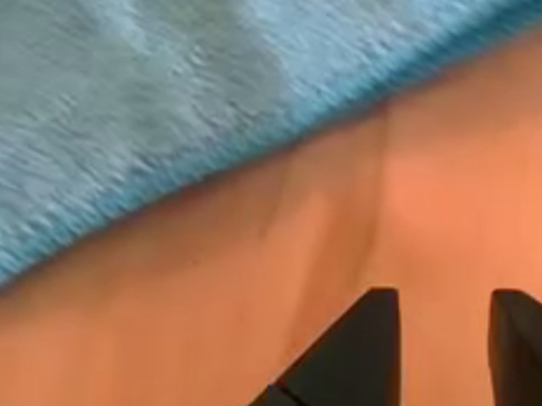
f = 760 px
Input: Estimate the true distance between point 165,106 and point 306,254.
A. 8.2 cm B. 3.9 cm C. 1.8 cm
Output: B. 3.9 cm
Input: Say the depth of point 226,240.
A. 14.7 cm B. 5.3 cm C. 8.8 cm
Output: A. 14.7 cm
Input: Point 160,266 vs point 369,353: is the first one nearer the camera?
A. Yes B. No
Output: B. No
